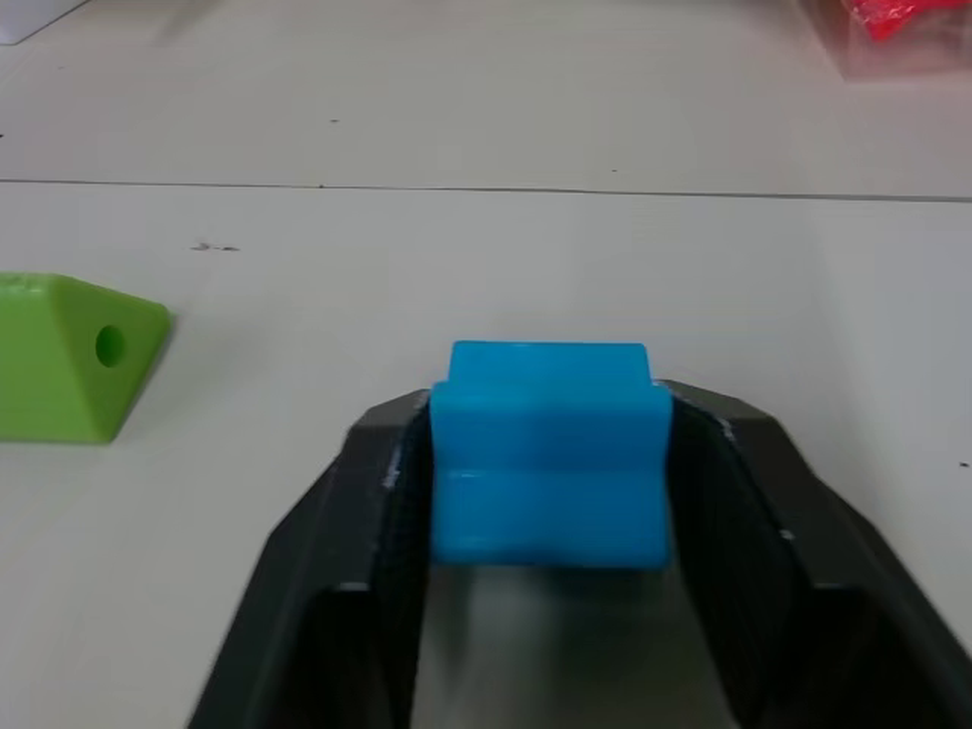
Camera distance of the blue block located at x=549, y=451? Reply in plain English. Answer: The picture puts the blue block located at x=549, y=451 at a depth of 8.1 cm.
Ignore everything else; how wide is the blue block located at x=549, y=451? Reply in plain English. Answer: The width across the blue block located at x=549, y=451 works out to 3.1 cm.
